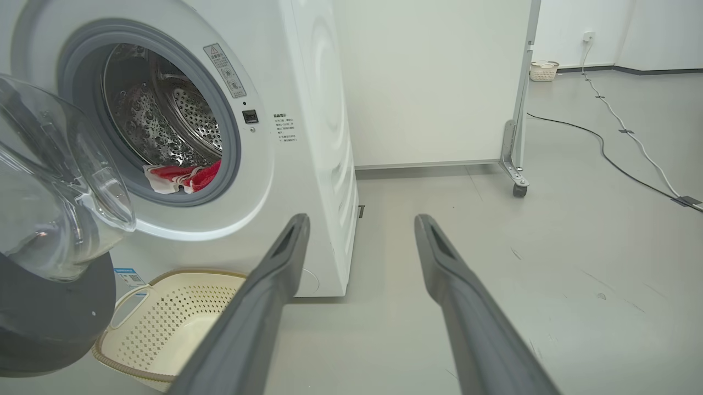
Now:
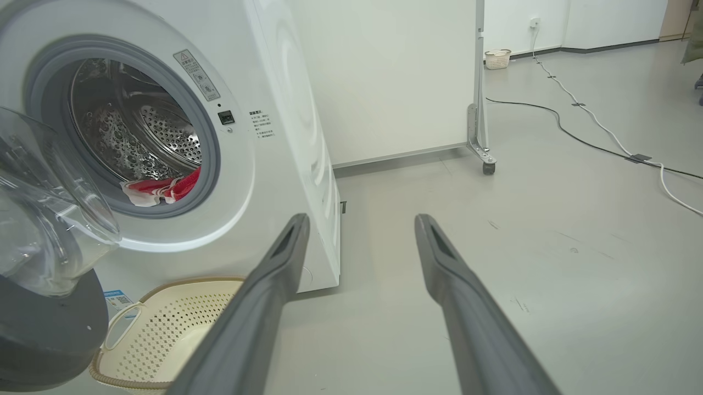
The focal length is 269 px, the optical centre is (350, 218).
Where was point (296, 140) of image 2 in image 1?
[319, 146]
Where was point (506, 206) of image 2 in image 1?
[532, 234]
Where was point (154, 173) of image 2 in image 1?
[179, 156]
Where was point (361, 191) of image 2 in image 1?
[381, 196]
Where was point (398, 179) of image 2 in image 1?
[421, 188]
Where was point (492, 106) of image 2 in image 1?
[532, 122]
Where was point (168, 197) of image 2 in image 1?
[187, 187]
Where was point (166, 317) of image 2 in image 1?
[172, 301]
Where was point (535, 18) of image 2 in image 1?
[590, 32]
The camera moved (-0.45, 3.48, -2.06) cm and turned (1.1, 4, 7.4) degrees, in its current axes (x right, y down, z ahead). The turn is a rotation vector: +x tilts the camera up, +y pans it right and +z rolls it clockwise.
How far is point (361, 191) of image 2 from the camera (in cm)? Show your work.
Same point in image 1: (381, 196)
Lens distortion: small
Corrected for the turn = (381, 196) rotated by (-1.1, -4, -7.4) degrees = (359, 199)
Shift in y = 199 - 191 = 8 px, too small to triangulate
Depth ~ 108.0 cm
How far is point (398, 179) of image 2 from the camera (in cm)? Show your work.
Same point in image 1: (421, 188)
Lens distortion: small
Corrected for the turn = (421, 188) rotated by (-1.1, -4, -7.4) degrees = (397, 186)
Shift in y = 186 - 179 = 7 px, too small to triangulate
Depth ~ 110.0 cm
